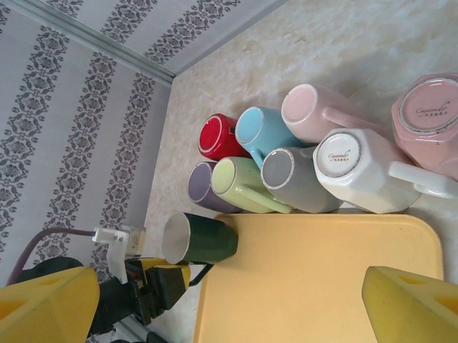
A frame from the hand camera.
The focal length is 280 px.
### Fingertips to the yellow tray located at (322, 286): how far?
The yellow tray located at (322, 286) lies roughly 0.310 m from the fingertips.

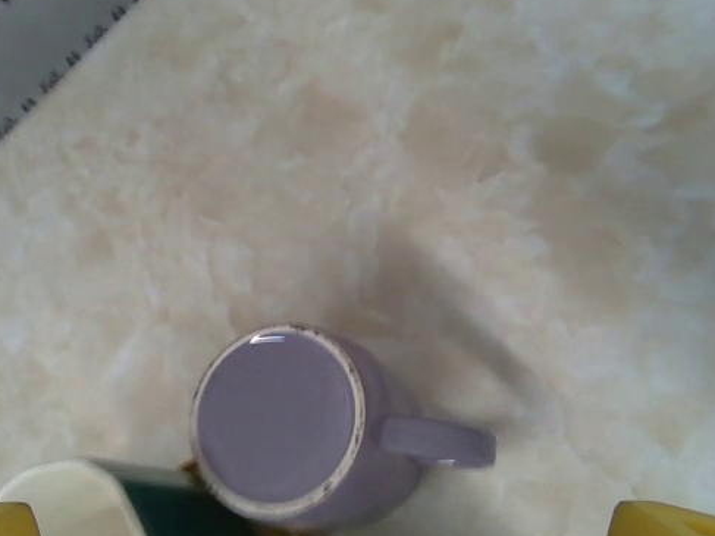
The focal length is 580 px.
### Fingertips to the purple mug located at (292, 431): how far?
The purple mug located at (292, 431) lies roughly 0.123 m from the fingertips.

